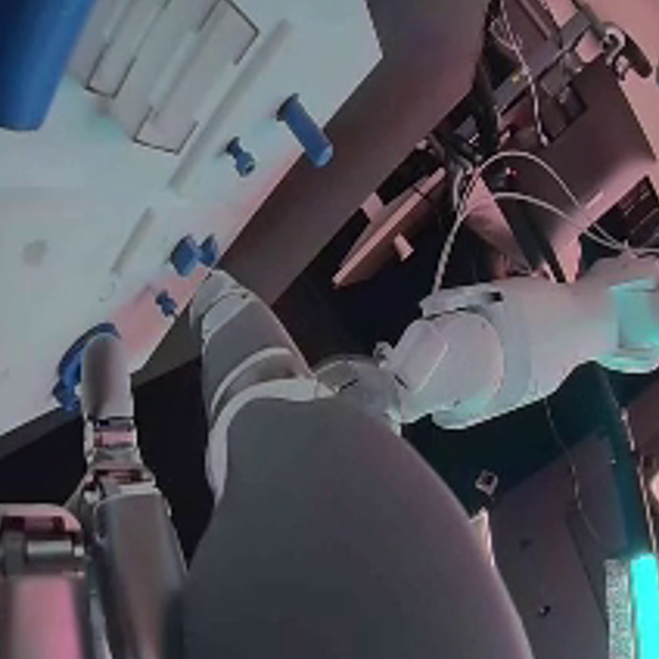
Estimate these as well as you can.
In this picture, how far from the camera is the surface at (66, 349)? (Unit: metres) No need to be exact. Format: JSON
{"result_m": 0.30}

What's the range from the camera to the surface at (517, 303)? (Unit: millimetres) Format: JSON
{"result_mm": 429}

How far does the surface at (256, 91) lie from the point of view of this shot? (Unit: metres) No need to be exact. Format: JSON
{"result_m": 0.25}

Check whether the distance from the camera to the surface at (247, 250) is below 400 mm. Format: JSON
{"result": false}

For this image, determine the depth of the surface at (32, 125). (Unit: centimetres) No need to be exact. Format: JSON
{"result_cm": 11}

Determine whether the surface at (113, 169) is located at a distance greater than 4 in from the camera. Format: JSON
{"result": true}

